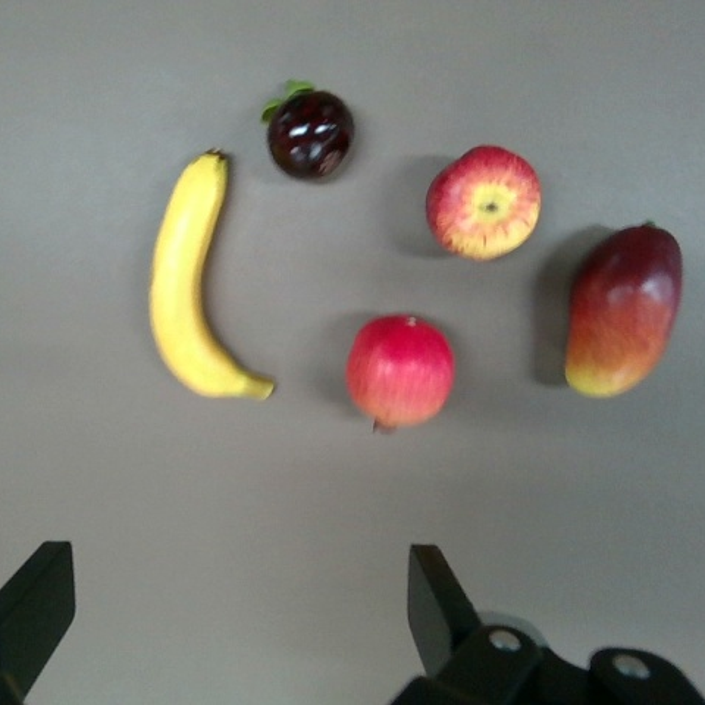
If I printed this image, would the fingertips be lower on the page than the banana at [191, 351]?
yes
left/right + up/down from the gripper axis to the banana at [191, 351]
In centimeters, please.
5.5 left; 4.4 up
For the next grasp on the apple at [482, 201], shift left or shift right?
right
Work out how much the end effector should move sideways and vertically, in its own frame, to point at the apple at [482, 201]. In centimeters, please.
14.2 right; 14.5 up
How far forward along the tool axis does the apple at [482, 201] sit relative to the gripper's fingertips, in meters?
0.213
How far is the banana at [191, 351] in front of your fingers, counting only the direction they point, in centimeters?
27.8
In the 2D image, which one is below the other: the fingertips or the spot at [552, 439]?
the fingertips
